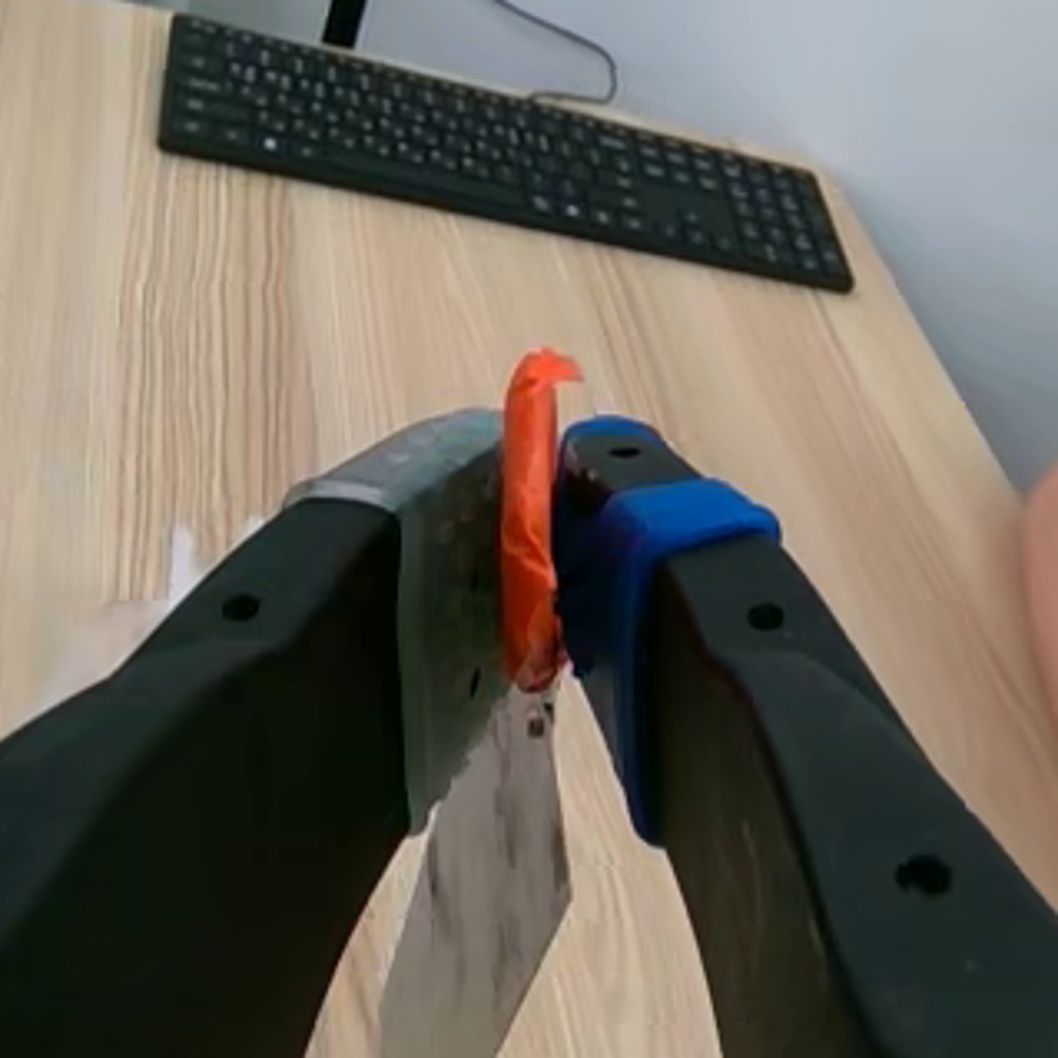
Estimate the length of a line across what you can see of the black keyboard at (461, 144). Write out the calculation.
Physical span ≈ 41.3 cm
Edges: (164, 80), (832, 224)
Apparent span = √((832 - 164)² + (224 - 80)²) = 683 px
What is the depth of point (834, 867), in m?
0.066
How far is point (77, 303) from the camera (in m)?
0.561
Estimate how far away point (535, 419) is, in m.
0.119
